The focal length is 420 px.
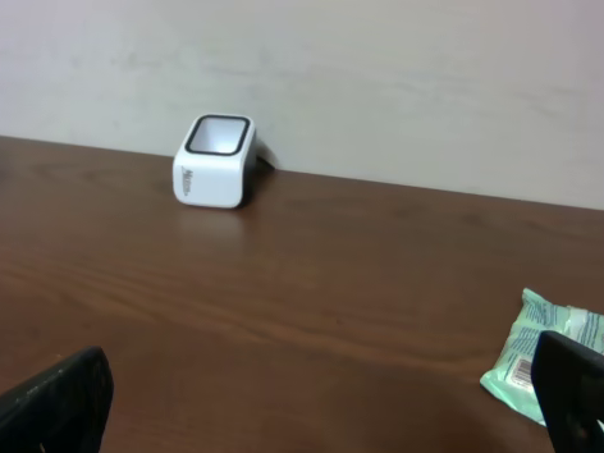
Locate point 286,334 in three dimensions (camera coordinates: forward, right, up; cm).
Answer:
(34.4, -1.3, -8.9)

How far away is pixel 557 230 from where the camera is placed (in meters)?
0.51

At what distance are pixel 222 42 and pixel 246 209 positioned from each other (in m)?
0.24

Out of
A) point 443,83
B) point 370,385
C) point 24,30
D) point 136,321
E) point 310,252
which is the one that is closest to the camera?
point 370,385

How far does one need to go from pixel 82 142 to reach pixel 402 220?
54.9 centimetres

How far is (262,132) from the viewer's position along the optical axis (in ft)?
2.04

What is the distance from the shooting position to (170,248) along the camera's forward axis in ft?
1.47

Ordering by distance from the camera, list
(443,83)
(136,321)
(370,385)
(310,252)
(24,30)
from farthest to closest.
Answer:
(24,30) > (443,83) > (310,252) > (136,321) > (370,385)

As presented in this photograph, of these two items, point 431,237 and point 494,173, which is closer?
point 431,237

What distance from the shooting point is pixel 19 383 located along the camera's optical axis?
297 mm

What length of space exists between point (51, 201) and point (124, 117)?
7.83 inches

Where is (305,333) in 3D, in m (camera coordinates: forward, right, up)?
(0.345, 0.003, -0.089)

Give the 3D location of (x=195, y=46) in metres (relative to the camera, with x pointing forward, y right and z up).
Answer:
(0.585, -0.150, 0.253)

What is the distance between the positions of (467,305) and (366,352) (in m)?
0.12

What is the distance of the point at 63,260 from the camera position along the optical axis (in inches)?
16.66

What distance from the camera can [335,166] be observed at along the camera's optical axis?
0.62 metres

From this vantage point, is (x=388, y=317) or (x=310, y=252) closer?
(x=388, y=317)

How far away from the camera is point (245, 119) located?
0.56 meters

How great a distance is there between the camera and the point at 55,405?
0.239 ft

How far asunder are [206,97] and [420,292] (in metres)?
0.42

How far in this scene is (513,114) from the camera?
1.733ft

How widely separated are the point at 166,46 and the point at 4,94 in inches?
12.75

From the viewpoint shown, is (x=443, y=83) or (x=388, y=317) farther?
(x=443, y=83)
